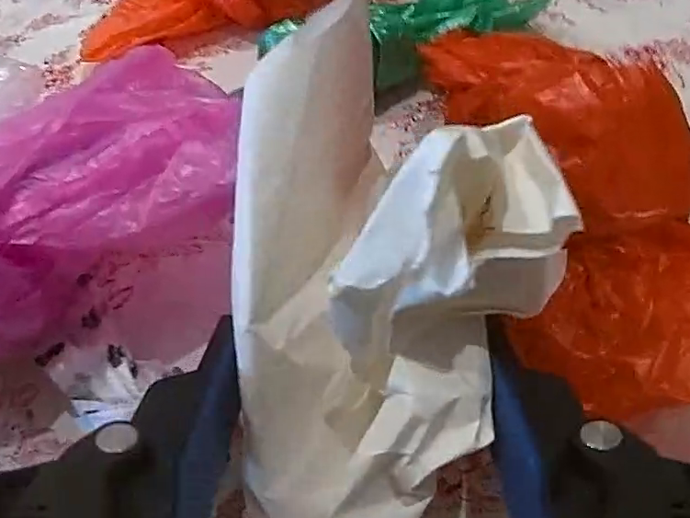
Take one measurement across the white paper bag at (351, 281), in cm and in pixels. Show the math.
Real span ~ 5.6 cm
Edge pixels: (233, 275), (550, 292)
Span in pixels = sqrt((550 - 233)**2 + (292 - 275)**2) = 317 px
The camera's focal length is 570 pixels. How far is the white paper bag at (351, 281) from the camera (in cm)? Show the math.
Distance = focal length * real span / span in pixels = 570 * 5.6 / 317 = 10.1 cm
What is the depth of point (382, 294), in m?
0.09
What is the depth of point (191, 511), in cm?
7.1
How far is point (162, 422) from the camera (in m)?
0.08
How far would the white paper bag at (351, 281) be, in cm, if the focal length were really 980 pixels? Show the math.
Distance = focal length * real span / span in pixels = 980 * 5.6 / 317 = 17.3 cm
